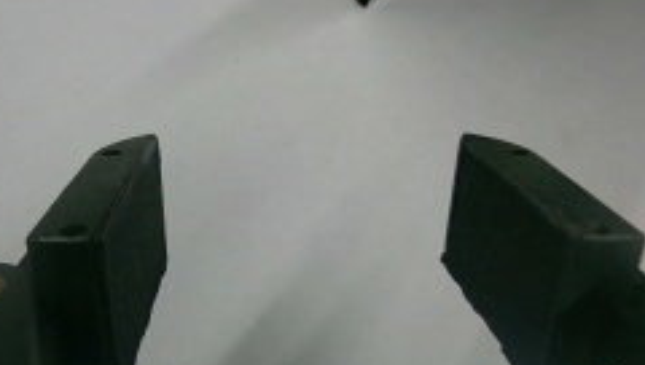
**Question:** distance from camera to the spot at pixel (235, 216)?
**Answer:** 154 millimeters

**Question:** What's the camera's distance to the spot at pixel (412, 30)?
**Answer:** 212 millimeters

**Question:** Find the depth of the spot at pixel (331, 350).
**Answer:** 138 millimeters

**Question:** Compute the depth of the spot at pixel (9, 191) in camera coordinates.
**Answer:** 146 millimeters

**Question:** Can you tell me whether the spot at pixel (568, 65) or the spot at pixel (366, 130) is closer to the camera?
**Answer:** the spot at pixel (366, 130)

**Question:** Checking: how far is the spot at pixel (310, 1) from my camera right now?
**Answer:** 212 millimeters

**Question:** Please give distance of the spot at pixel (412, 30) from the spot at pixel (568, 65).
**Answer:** 56 millimeters

